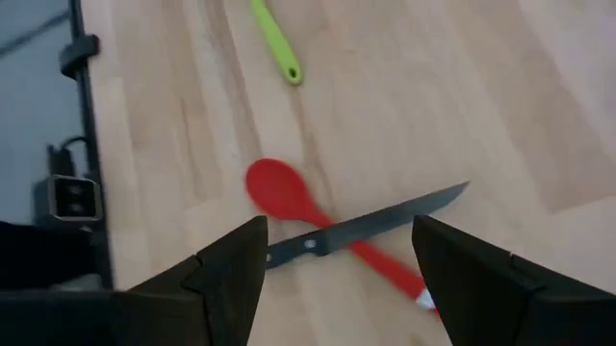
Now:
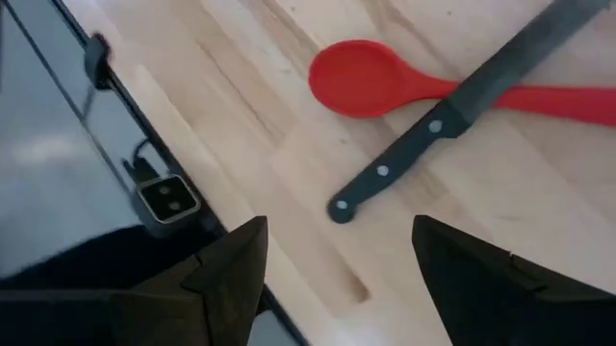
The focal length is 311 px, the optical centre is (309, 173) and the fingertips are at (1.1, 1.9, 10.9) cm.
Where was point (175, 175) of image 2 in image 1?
[91, 181]
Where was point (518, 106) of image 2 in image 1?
[359, 253]
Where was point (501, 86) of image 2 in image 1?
[355, 238]
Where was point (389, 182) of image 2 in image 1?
[269, 267]
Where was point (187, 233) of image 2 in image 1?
[71, 240]
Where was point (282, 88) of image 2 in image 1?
[224, 166]
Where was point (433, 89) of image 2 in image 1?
[318, 220]
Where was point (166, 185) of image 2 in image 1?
[80, 186]
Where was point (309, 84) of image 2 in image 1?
[244, 175]
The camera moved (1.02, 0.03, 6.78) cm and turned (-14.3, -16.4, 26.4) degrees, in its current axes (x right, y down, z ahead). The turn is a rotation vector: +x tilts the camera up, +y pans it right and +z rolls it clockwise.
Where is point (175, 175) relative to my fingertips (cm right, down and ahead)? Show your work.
Same point in image 1: (91, 181)
Lens distortion: small
Corrected for the turn = (91, 181) rotated by (14.3, 16.4, -26.4) degrees = (209, 174)
Disparity in x = 209 - 175 = 34 px
Pixels from centre = 209 - 309 = -100 px
Depth = (focal length * move right - pixels from centre * move ahead) / disparity = (311 * 1.02 - (-100) * 6.78) / 34 = (317.22 - (-678)) / 34 = 995.22 / 34 = 29.3 cm
Right of the camera = (x - centre x) * depth / focal length = (175 - 309) * 29.3 / 311 = -12.6 cm
Down from the camera = (y - centre y) * depth / focal length = (175 - 173) * 29.3 / 311 = 0.2 cm
From the fingertips = (right, down, depth) - fingertips = (-12.6, 0.2, 29.3) - (1.1, 1.9, 10.9) = (-13.7, -1.7, 18.4) cm
Is that point where the fingertips would close? no
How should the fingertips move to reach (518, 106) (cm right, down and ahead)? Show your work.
Same point in image 1: (359, 253)
Lens distortion: small
Corrected for the turn = (359, 253) rotated by (14.3, 16.4, -26.4) degrees = (468, 126)
Disparity in x = 468 - 518 = -50 px
Pixels from centre = 468 - 309 = 159 px
Depth = (focal length * move right - pixels from centre * move ahead) / disparity = (311 * 1.02 - 159 * 6.78) / (-50) = (317.22 - 1078.02) / (-50) = -760.8 / (-50) = 15.2 cm
Right of the camera: about 10.3 cm
Down from the camera: about -3.4 cm
From the fingertips = (right, down, depth) - fingertips = (10.3, -3.4, 15.2) - (1.1, 1.9, 10.9) = (9.2, -5.3, 4.3) cm
Is that point where the fingertips would close? no
